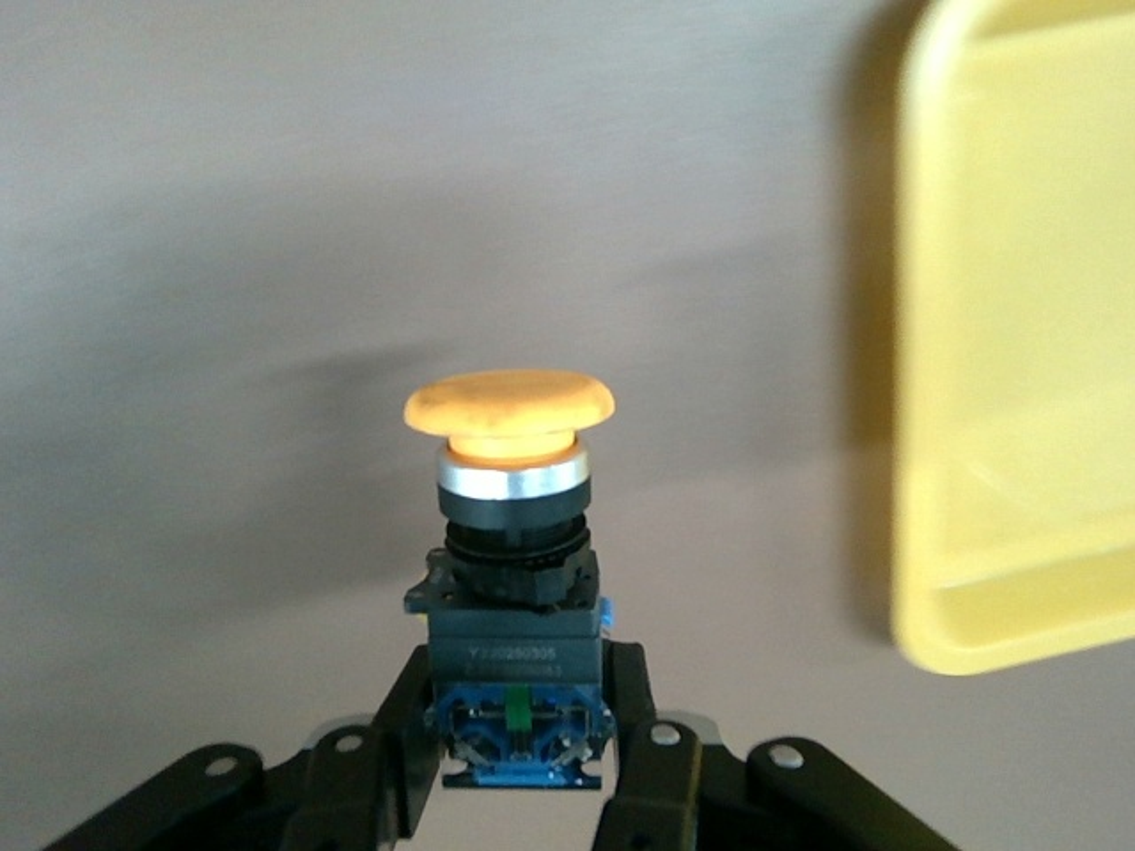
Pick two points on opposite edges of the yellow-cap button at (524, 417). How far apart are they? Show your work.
Actual size ~ 3.8 cm
Edge pixels: (405, 417), (607, 417)
Size in pixels = 607 - 405 = 202 px
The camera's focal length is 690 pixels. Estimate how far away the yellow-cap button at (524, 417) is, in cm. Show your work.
Depth = focal length * actual size / size in pixels = 690 * 3.8 / 202 = 13.0 cm
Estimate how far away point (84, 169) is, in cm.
20.0
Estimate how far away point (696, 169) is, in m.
0.22
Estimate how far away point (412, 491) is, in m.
0.25
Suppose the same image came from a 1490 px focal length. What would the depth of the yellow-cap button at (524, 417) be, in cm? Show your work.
Depth = focal length * actual size / size in pixels = 1490 * 3.8 / 202 = 28.0 cm
